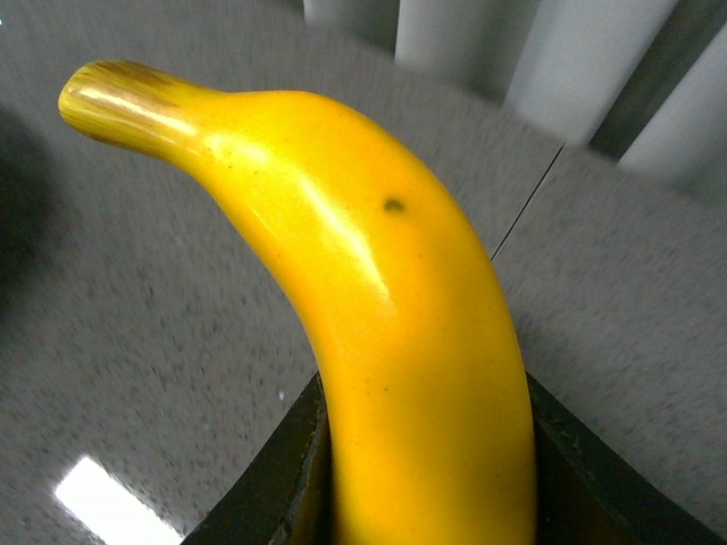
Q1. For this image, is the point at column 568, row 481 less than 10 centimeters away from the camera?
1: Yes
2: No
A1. 1

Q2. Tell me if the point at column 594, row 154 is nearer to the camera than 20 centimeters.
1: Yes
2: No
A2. 2

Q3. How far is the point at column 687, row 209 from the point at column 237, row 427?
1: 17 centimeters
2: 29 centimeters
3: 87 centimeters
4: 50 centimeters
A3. 2

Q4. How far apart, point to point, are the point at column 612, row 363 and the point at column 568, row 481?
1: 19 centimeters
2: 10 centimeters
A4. 1

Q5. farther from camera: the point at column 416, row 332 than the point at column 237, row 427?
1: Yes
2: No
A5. 2

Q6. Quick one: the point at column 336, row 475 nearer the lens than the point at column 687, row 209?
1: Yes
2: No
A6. 1

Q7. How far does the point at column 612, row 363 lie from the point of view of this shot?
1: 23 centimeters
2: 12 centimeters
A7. 1

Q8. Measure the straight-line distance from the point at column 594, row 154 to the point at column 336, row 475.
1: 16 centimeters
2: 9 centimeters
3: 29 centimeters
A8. 3

